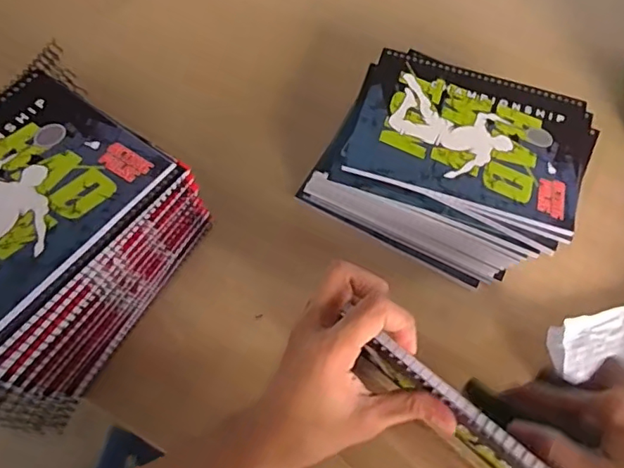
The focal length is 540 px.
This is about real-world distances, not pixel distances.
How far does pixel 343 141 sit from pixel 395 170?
5.9 centimetres

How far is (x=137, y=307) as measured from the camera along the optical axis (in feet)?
1.512

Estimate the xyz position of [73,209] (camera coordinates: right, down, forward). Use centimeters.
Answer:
(-16.8, -1.7, 37.7)

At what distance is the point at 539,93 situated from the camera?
20.06 inches

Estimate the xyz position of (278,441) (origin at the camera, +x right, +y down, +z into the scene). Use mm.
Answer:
(-19, 118, 305)

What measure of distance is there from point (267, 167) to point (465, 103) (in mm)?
289

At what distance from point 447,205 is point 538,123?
0.414 feet

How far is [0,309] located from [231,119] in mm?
406

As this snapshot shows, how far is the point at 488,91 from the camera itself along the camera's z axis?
504 millimetres

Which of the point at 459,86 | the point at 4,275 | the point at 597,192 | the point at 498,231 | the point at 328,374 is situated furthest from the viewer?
the point at 597,192

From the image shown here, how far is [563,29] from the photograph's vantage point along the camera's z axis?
29.64 inches

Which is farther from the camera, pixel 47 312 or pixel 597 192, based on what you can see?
pixel 597 192

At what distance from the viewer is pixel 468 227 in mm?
465

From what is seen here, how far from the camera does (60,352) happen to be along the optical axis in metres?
0.392

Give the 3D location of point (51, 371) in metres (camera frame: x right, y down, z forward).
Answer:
(-0.191, 0.100, 0.392)

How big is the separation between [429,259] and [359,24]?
38.7cm

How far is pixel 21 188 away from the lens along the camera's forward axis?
382 millimetres

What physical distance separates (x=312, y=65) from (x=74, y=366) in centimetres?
45.6

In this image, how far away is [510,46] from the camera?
763mm

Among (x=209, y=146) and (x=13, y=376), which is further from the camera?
(x=209, y=146)

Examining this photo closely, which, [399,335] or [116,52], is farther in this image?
[116,52]

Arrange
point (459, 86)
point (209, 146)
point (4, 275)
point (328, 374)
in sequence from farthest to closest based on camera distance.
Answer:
point (209, 146), point (459, 86), point (4, 275), point (328, 374)

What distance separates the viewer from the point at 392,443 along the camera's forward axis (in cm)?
42.4
